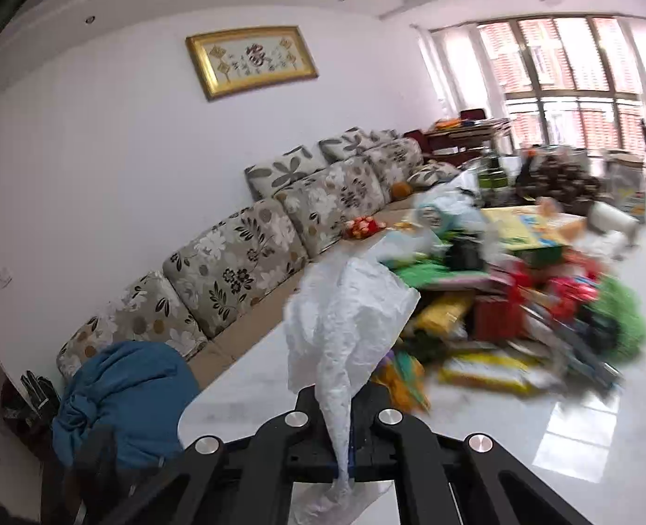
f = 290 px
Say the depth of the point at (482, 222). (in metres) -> ~0.31 m
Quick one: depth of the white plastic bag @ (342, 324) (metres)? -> ~0.10 m
